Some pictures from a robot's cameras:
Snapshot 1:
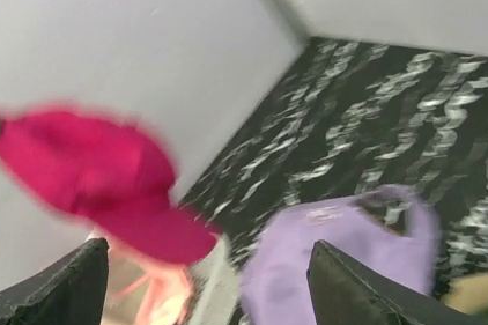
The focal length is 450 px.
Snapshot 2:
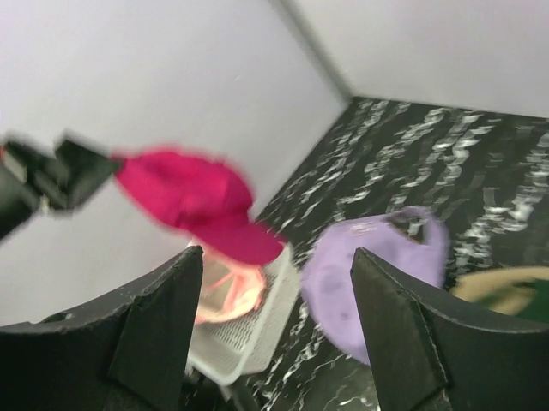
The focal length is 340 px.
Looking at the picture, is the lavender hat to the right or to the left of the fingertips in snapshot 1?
right
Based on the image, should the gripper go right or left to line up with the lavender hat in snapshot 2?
right
